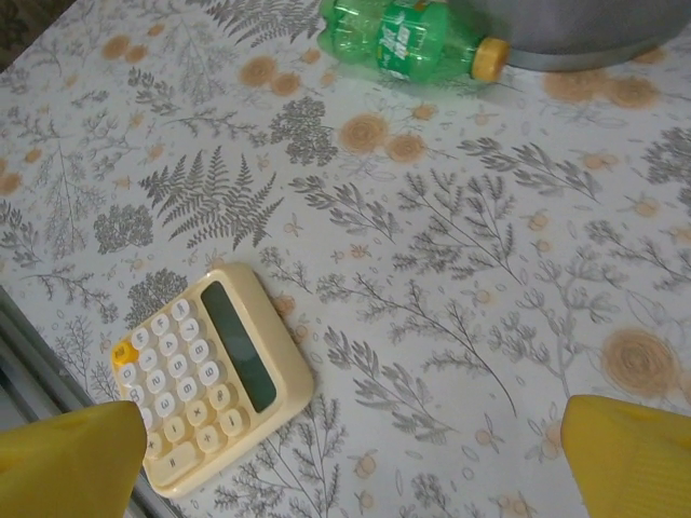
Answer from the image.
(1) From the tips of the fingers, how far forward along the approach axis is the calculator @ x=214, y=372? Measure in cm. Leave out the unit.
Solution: 15.8
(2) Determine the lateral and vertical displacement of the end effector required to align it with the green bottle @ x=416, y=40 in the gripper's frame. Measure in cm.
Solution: right by 5.3, then up by 8.8
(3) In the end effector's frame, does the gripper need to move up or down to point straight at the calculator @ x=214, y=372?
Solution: down
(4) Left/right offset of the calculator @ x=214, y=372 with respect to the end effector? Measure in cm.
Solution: left by 9.2
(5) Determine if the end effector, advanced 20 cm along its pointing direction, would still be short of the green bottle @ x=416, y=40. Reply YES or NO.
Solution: YES
